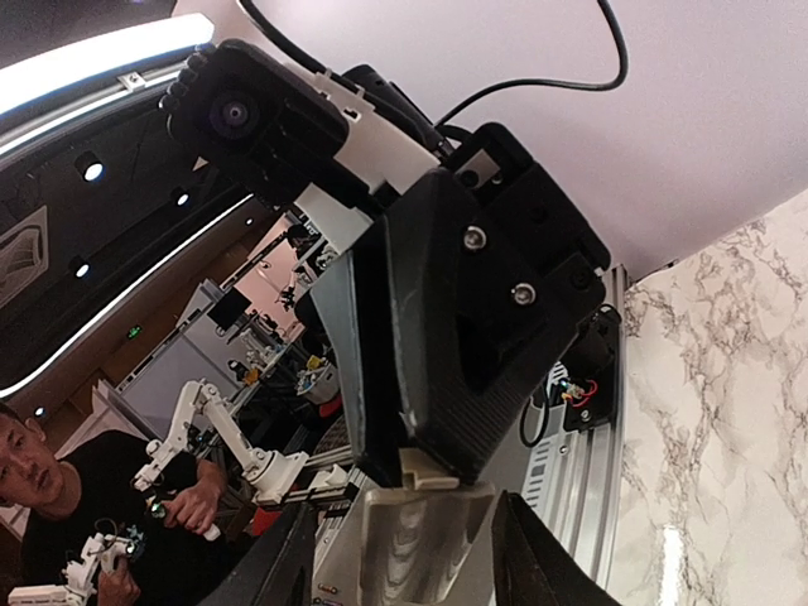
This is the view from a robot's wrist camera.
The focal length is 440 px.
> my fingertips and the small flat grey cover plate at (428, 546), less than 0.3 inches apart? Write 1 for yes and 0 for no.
0
